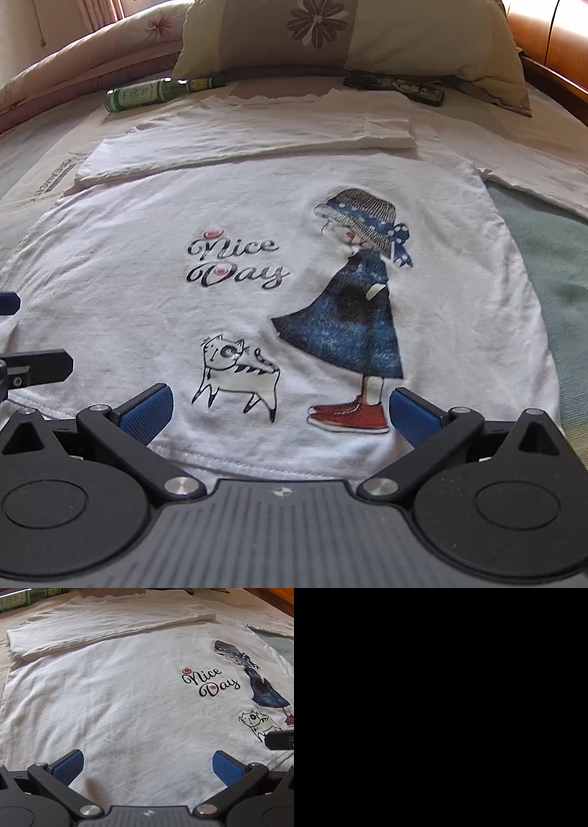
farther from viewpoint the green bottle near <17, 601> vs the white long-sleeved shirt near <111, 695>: the green bottle
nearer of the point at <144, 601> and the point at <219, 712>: the point at <219, 712>
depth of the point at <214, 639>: 31.0 cm
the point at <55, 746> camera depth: 16.4 cm
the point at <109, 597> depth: 40.6 cm
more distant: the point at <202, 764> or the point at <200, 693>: the point at <200, 693>
